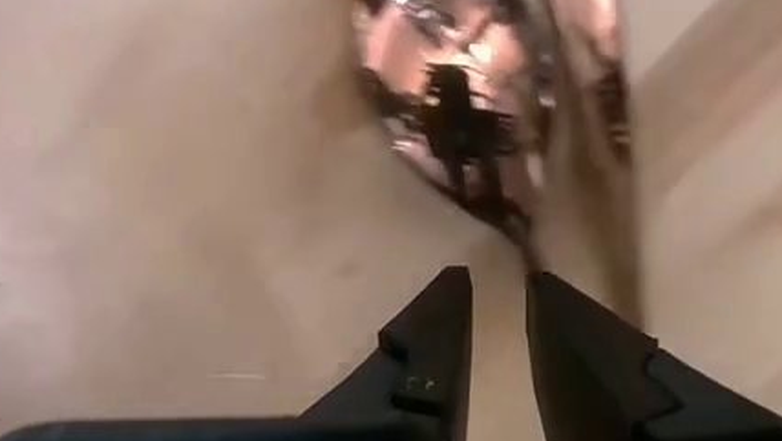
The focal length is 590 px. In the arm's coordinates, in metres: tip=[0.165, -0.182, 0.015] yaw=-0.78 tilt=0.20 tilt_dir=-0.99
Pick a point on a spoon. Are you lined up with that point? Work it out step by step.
Spoon: at (454, 64)
Going straight down, the gripper lands at: (463, 233)
Error right in the picture ≈ -0.004 m
Error up in the picture ≈ 0.040 m
Picture right, in the arm's axes = (cos(yaw), sin(yaw)) = (cos(-0.78), sin(-0.78)) = (0.711, -0.703)
Picture up, in the arm's axes = (-sin(yaw), cos(yaw)) = (0.703, 0.711)
Move = error right × picture right + error up × picture up = -0.004 × (0.711, -0.703) + 0.040 × (0.703, 0.711) = (0.025, 0.031) m
New position = tip + move = (0.165, -0.182) + (0.025, 0.031) = (0.190, -0.151) m
Length of the move = √(0.025² + 0.031²) = 0.040 m
Lined up (within 0.02 m)? 0.040 ≥ 0.02, so no
